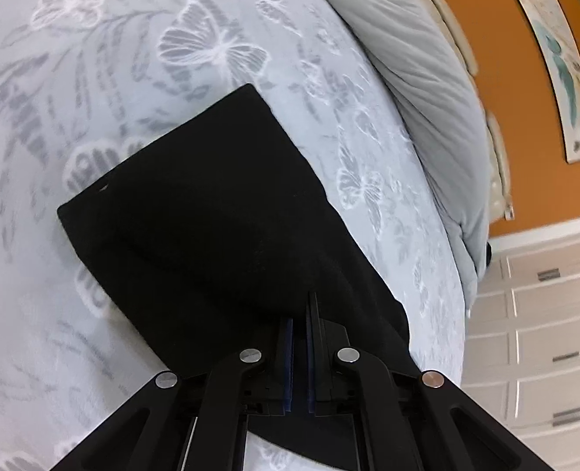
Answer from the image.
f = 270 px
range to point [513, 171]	59.3 in
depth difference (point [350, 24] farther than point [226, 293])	16.1 in
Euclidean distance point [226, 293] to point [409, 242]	18.0 in
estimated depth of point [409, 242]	20.0 in
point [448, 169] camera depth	29.6 in
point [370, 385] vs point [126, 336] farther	point [126, 336]
